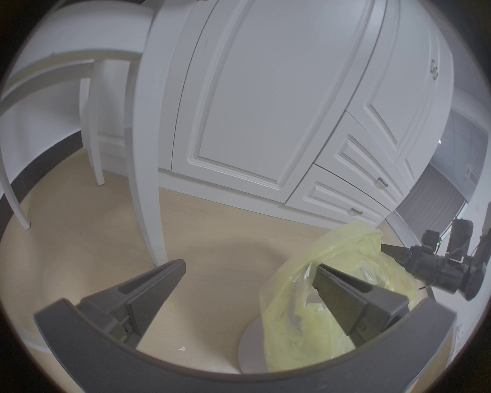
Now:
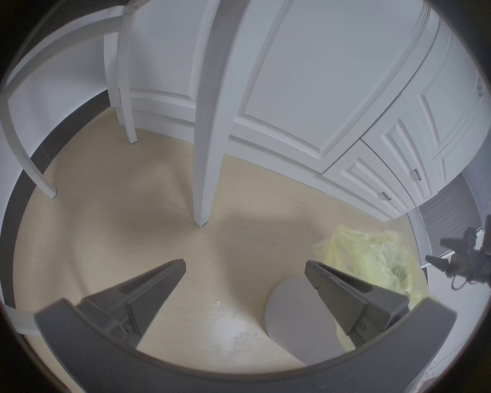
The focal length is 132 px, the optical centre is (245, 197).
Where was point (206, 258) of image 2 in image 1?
[167, 301]
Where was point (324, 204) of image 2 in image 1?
[293, 233]
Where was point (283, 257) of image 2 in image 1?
[253, 294]
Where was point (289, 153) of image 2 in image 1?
[248, 188]
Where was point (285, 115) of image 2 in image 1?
[237, 153]
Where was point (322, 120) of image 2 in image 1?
[273, 153]
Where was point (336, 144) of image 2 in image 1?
[291, 173]
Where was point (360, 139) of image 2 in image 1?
[314, 163]
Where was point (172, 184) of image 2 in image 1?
[134, 227]
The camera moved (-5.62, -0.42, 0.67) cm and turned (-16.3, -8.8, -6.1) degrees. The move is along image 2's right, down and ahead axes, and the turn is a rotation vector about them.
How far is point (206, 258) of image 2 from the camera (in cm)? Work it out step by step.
Match in image 1: (167, 301)
Lens distortion: too large to triangulate
Depth by eye ≈ 26.7 cm
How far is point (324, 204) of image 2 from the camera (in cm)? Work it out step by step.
Match in image 1: (293, 233)
Lens distortion: too large to triangulate
Depth by eye ≈ 49.5 cm
